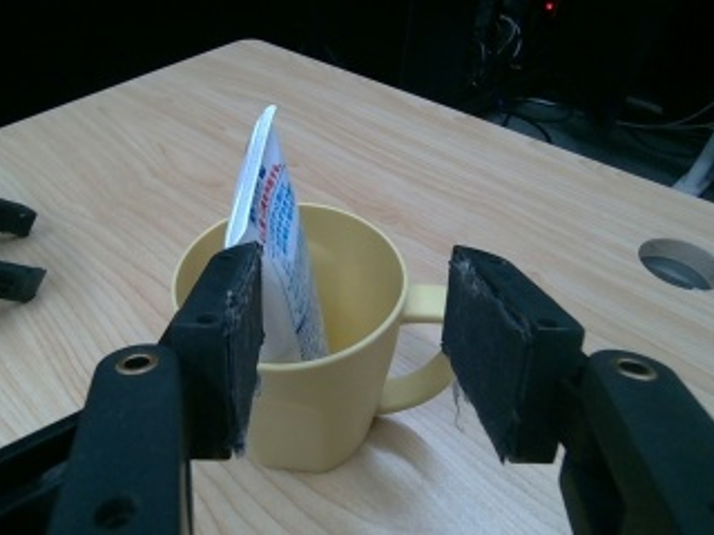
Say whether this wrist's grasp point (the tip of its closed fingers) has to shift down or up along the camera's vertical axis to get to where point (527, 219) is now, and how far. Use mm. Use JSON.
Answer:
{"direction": "up", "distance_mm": 42}

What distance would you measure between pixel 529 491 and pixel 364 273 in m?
0.12

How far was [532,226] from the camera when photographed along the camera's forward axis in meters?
0.36

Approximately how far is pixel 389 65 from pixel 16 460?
142.1cm

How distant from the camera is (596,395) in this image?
2.67 inches

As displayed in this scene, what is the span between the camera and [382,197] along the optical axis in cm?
38.2

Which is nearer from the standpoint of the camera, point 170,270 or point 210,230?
point 210,230

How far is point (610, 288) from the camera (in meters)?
0.32

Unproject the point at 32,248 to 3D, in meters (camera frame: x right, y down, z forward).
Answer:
(-0.235, -0.014, 0.331)

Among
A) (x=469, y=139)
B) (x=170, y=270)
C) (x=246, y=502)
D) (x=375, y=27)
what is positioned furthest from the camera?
(x=375, y=27)

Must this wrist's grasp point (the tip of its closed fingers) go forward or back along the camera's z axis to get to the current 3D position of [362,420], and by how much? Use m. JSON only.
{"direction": "forward", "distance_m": 0.097}

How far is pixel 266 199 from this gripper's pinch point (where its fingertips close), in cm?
4.3

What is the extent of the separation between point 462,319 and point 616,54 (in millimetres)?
1610

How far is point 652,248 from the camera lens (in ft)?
1.17

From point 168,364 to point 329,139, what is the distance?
39.9 cm

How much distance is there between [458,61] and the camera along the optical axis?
1528 mm

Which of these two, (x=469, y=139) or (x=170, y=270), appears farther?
(x=469, y=139)

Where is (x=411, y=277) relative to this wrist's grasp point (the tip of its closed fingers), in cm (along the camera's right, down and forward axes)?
(3.6, 0.0, 20.7)

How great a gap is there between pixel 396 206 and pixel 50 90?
0.66m

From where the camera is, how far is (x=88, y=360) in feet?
0.87

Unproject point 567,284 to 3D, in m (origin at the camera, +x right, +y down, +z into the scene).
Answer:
(0.133, 0.011, 0.319)

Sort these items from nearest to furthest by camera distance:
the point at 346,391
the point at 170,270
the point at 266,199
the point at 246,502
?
the point at 266,199, the point at 346,391, the point at 246,502, the point at 170,270

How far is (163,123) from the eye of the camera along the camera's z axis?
46.0 centimetres

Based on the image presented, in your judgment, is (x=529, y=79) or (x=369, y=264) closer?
(x=369, y=264)

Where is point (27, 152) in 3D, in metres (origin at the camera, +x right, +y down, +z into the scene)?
(-0.302, -0.106, 0.419)

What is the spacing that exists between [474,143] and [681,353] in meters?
0.23

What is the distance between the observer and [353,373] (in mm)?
166
